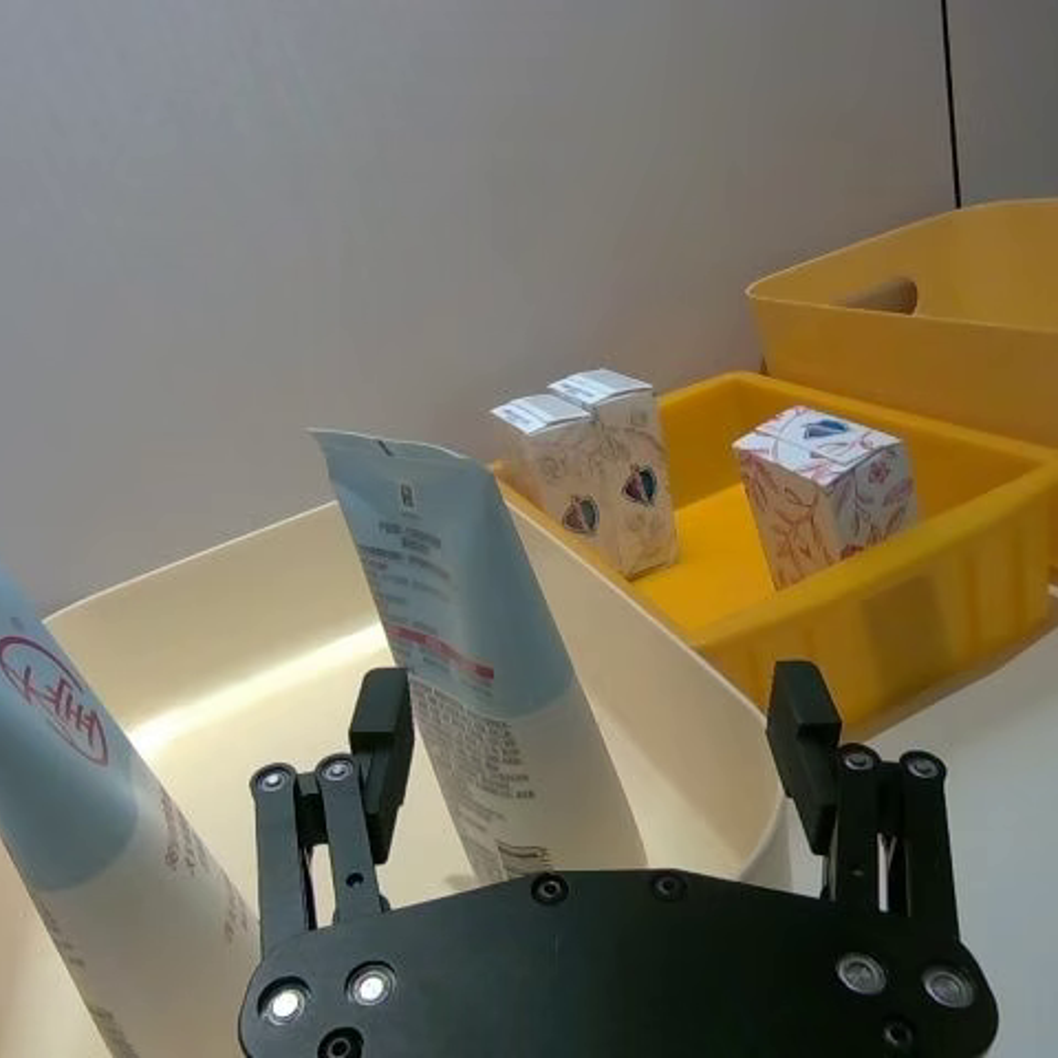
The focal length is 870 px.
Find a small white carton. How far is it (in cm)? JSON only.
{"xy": [825, 479], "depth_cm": 29.2}
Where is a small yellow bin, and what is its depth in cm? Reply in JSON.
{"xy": [909, 611], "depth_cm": 31.0}
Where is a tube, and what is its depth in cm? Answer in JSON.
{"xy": [146, 915], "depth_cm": 19.8}
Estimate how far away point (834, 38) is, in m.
0.500
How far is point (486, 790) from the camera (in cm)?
21.3
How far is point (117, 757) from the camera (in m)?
0.213
